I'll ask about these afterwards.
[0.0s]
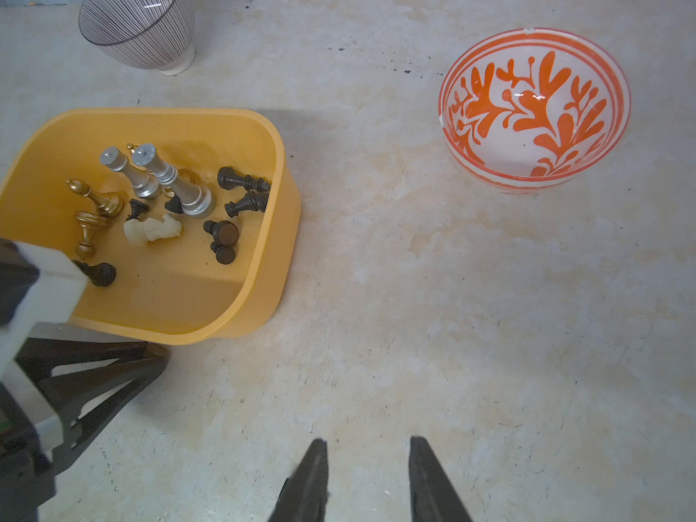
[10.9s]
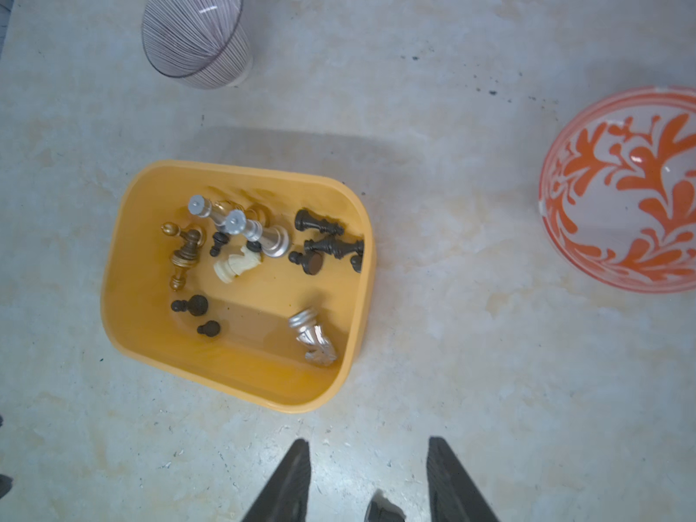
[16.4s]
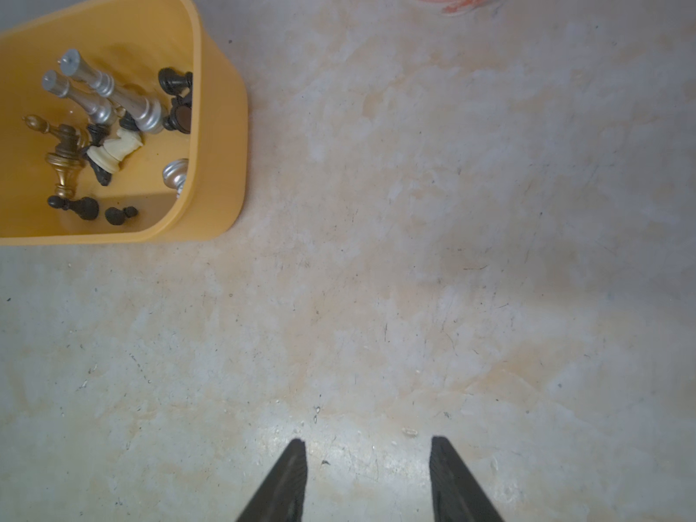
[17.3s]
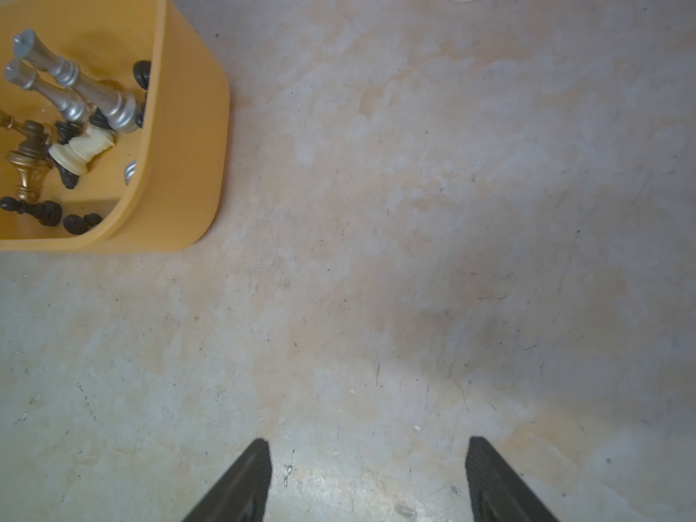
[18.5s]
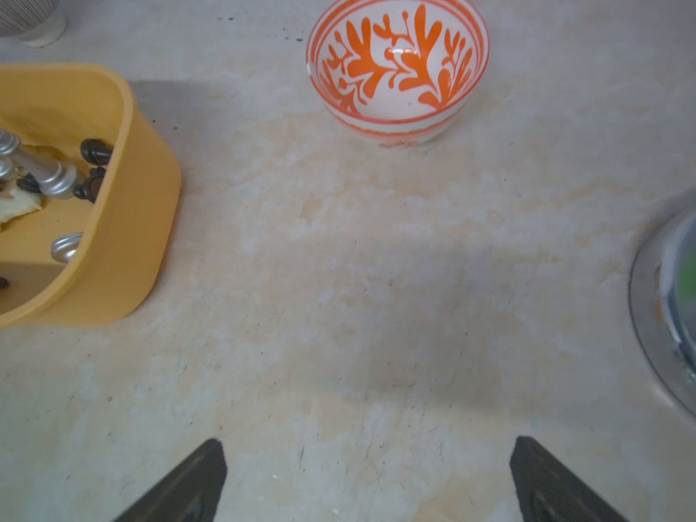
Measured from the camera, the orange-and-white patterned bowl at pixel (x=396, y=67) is 23.3 cm away.
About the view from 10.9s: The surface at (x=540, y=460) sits 20.7 cm from the camera.
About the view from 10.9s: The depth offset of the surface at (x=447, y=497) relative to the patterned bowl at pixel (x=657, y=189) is -12.2 cm.
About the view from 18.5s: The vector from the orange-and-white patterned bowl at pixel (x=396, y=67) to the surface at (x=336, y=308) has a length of 18.1 cm.
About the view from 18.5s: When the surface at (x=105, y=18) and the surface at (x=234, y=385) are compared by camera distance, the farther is the surface at (x=105, y=18).
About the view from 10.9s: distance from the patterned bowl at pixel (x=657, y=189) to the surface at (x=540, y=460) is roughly 20.1 cm
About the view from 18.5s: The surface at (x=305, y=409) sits 18.2 cm from the camera.
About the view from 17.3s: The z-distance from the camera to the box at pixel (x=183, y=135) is 18.1 cm.
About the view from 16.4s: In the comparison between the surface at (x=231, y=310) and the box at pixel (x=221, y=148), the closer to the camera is the box at pixel (x=221, y=148).
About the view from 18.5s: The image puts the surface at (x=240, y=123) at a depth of 26.3 cm.
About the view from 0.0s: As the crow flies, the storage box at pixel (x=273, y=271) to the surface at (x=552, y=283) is 20.3 cm.
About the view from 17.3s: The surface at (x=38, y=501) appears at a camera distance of 24.2 cm.
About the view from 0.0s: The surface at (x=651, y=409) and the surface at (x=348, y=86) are 34.0 cm apart.
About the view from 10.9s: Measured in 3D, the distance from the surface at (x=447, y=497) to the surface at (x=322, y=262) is 22.7 cm.
